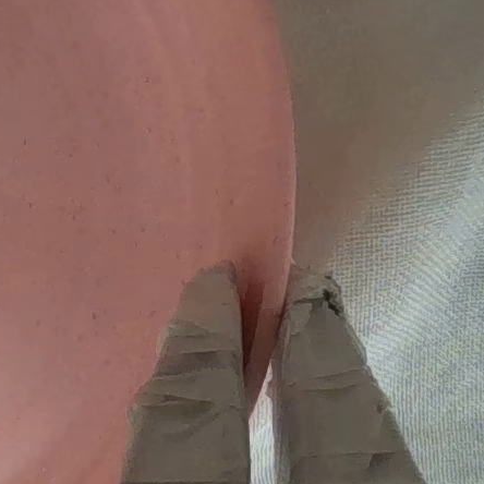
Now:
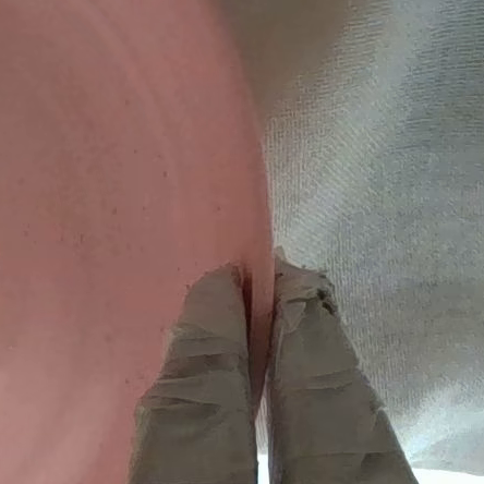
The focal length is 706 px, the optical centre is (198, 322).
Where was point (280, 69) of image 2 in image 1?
[358, 181]
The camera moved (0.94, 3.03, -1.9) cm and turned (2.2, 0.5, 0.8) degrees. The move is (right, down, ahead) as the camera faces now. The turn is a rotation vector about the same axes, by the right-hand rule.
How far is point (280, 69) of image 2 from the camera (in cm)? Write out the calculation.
Same point in image 1: (358, 181)
Lens distortion: small
Corrected for the turn = (358, 181) rotated by (-2.2, -0.5, -0.8) degrees = (349, 207)
Parallax in y = 207 − 69 = 138 px
Pixels from centre = 207 − 322 = -115 px
Depth = (focal length × move down − pixels from centre × move ahead) / parallax = (706 × 3.03 − (-115) × (-1.9)) / 138 = (2139.18 − 218.5) / 138 = 1920.68 / 138 = 13.9 cm
